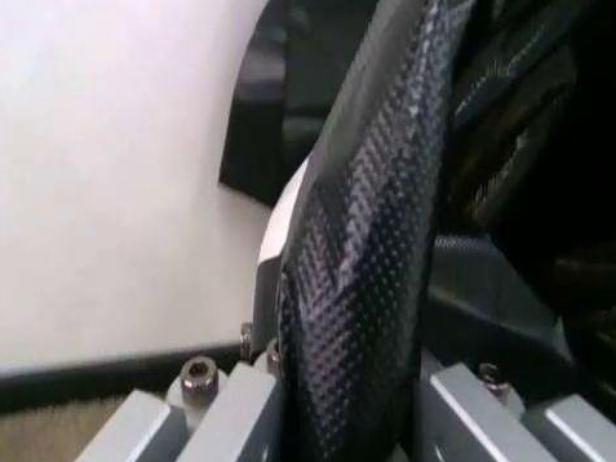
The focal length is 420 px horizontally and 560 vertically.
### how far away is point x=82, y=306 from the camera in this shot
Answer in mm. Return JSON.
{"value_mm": 457}

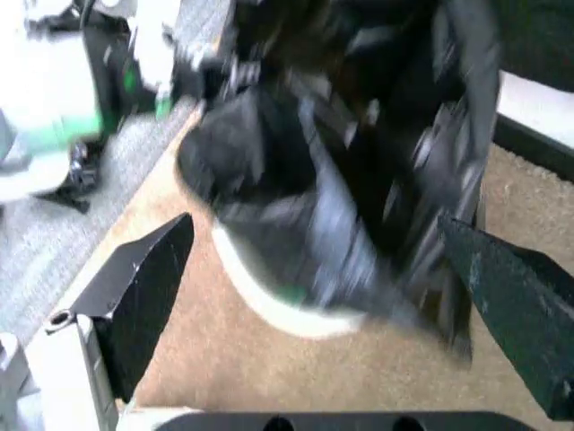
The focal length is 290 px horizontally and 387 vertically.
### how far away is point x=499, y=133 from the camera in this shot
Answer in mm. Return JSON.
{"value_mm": 534}

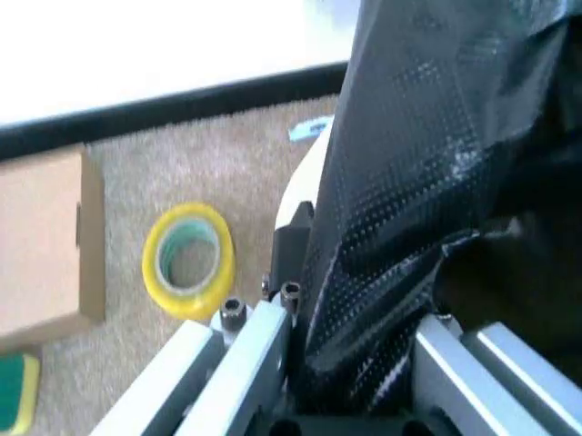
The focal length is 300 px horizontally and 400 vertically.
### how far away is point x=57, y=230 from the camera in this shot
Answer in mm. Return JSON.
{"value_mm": 379}

